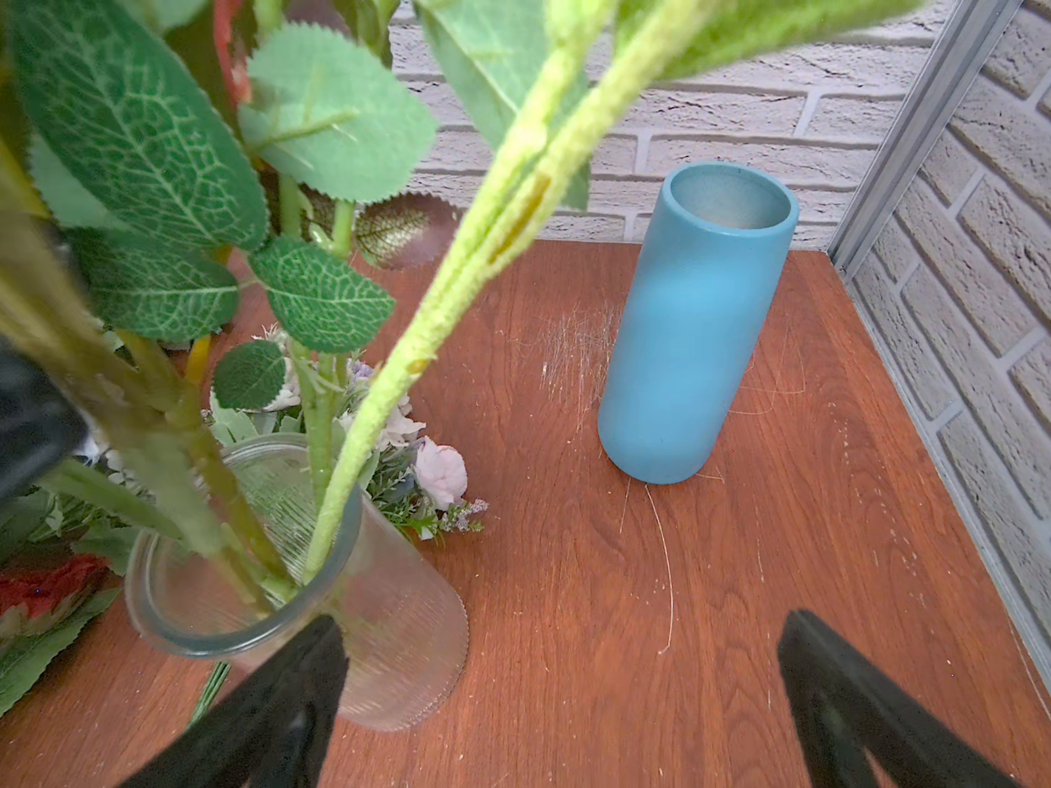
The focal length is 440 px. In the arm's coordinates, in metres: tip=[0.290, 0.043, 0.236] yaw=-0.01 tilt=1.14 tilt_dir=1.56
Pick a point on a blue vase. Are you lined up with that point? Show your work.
Blue vase: at (692, 328)
Going straight down, the gripper lands at: (553, 717)
Error right in the image ≈ 0.076 m
Error up in the image ≈ 0.159 m
Image right, in the arm's axes = (cos(yaw), sin(yaw)) = (cos(-0.01), sin(-0.01)) = (1.000, -0.010)
Image up, in the arm's axes = (-sin(yaw), cos(yaw)) = (0.010, 1.000)
Move = error right * image right + error up * image up = 0.076 * (1.000, -0.010) + 0.159 * (0.010, 1.000) = (0.078, 0.158) m
New position = tip + move = (0.290, 0.043) + (0.078, 0.158) = (0.368, 0.201) m
Distance to move = sqrt(0.078^2 + 0.158^2) = 0.176 m
Lined up (within 0.02 m)? 0.176 >= 0.02, so no
